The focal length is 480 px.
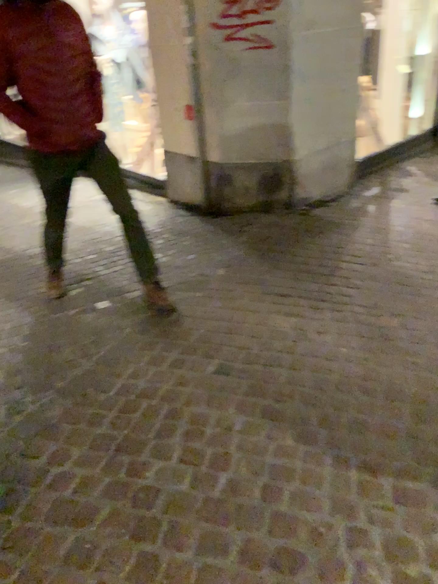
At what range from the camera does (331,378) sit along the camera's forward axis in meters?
2.04

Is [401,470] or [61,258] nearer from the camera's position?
[401,470]

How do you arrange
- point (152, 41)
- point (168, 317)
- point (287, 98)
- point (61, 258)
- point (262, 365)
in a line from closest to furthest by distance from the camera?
1. point (262, 365)
2. point (168, 317)
3. point (61, 258)
4. point (287, 98)
5. point (152, 41)

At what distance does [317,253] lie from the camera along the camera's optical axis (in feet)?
10.6

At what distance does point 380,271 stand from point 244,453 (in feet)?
5.54

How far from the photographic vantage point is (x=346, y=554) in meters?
1.33

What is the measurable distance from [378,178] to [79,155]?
3.46 meters

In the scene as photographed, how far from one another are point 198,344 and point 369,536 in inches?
46.2

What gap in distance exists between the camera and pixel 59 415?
193 cm

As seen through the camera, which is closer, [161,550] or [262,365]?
[161,550]

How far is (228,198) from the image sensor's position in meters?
4.15

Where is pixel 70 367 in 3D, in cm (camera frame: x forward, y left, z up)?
(224, 69, -38)

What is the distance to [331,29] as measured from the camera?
146 inches

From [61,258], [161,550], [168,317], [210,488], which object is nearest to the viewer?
[161,550]

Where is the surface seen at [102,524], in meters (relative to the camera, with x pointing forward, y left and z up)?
(1.45, 0.35, -0.72)

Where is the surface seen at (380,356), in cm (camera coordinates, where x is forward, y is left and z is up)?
(216, -73, -32)

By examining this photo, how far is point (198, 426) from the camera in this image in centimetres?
182

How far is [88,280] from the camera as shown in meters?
3.17

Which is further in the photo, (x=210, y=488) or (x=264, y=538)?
(x=210, y=488)

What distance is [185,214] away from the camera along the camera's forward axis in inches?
172

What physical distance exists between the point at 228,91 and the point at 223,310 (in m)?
2.00

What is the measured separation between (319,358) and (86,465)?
1086mm

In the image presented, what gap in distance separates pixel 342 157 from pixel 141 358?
2950 mm
